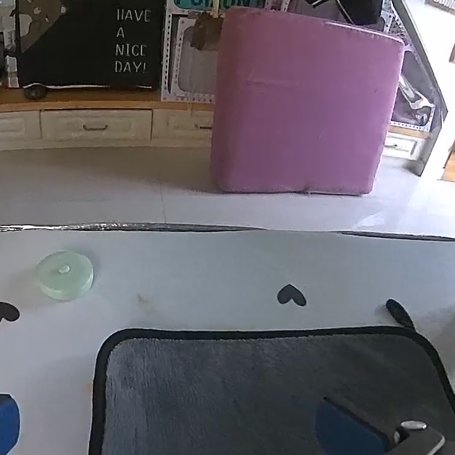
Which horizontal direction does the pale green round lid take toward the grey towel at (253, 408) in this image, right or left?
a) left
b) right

b)

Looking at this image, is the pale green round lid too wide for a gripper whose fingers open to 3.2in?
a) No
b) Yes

a)

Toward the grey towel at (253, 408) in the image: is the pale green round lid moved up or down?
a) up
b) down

b)

